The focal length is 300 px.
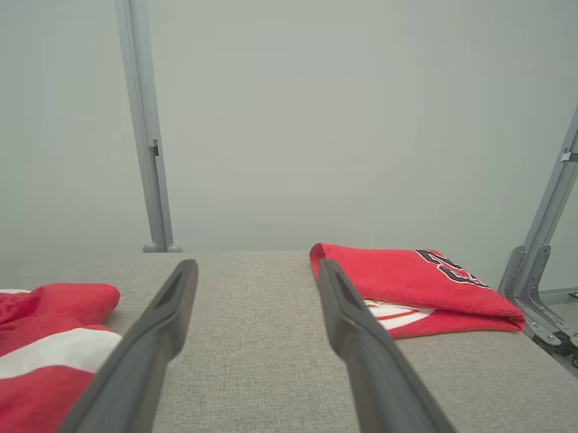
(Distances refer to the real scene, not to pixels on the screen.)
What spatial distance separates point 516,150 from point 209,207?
2.512 feet

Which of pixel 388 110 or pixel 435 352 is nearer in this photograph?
pixel 435 352

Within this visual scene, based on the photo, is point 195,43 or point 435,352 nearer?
point 435,352

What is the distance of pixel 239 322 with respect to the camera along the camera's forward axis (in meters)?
0.287

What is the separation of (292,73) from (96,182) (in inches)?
20.43

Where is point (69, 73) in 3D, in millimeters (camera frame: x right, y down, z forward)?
(-465, -308, 591)

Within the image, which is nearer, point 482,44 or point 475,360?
point 475,360

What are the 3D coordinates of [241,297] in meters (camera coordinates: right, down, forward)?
(-0.054, 0.093, 0.327)

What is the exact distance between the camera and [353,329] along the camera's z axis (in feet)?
0.250

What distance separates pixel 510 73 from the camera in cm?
72.5

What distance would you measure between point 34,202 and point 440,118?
99.1 centimetres

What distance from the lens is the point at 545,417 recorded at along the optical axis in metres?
0.226

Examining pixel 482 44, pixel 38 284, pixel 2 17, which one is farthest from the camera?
pixel 482 44

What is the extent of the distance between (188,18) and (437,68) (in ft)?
1.754

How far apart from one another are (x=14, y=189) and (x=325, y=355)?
816 mm

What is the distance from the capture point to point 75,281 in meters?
0.334

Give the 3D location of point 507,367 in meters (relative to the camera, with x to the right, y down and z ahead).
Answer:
(0.196, 0.136, 0.274)

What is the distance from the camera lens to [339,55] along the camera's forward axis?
0.661 meters

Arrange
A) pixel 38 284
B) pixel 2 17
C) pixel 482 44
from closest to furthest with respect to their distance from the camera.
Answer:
pixel 38 284 → pixel 2 17 → pixel 482 44

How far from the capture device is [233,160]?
697 mm

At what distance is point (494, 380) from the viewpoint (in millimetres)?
257

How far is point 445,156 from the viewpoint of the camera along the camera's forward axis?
30.40 inches

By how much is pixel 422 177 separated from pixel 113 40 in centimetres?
76.2
